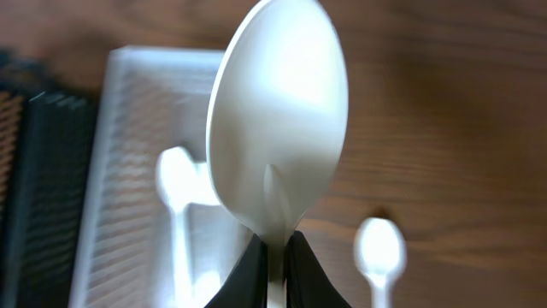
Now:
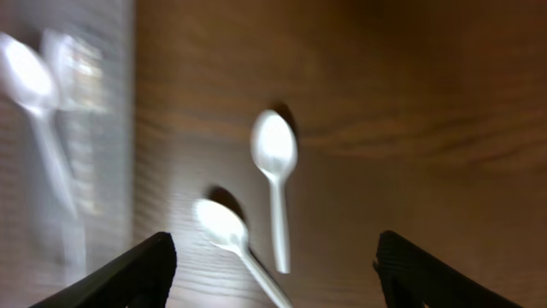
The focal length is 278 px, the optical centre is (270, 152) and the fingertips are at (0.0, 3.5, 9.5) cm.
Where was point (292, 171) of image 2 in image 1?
[400, 275]
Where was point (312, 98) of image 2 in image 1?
[418, 204]
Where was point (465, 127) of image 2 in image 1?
out of view
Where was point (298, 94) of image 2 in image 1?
[404, 200]
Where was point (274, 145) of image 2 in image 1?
[379, 249]
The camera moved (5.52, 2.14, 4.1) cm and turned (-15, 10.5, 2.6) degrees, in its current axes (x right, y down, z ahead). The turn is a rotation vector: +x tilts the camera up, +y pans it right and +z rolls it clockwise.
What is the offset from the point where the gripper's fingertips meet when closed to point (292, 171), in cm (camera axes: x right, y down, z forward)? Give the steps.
In image 1: (400, 275)
Lens distortion: small
With the camera's turn undone = (400, 275) rotated by (15, -10.5, -2.6) degrees = (339, 186)
Parallax in x = 339 - 292 = 47 px
Pixels from centre = 339 - 270 = 69 px
Depth = (focal length * move right - pixels from centre * move ahead) / parallax = (278 * 5.52 - 69 * 4.1) / 47 = (1534.56 - 282.9) / 47 = 1251.66 / 47 = 26.6 cm
Right of the camera = (x - centre x) * depth / focal length = (292 - 270) * 26.6 / 278 = 2.1 cm
Down from the camera = (y - centre y) * depth / focal length = (171 - 152) * 26.6 / 278 = 1.8 cm
Offset = (right, down, depth) - fingertips = (2.1, 1.8, 26.6) - (0.0, 3.5, 9.5) = (2.1, -1.7, 17.1) cm
If I closed now, would that point be between the fingertips? no
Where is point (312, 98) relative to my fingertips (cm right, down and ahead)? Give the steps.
In image 1: (418, 204)
Lens distortion: small
With the camera's turn undone = (418, 204) rotated by (15, -10.5, -2.6) degrees = (357, 124)
Parallax in x = 357 - 312 = 45 px
Pixels from centre = 357 - 270 = 87 px
Depth = (focal length * move right - pixels from centre * move ahead) / parallax = (278 * 5.52 - 87 * 4.1) / 45 = (1534.56 - 356.7) / 45 = 1177.86 / 45 = 26.2 cm
Right of the camera = (x - centre x) * depth / focal length = (312 - 270) * 26.2 / 278 = 4.0 cm
Down from the camera = (y - centre y) * depth / focal length = (98 - 152) * 26.2 / 278 = -5.1 cm
Offset = (right, down, depth) - fingertips = (4.0, -5.1, 26.2) - (0.0, 3.5, 9.5) = (4.0, -8.6, 16.7) cm
If I closed now, would that point be between the fingertips? no
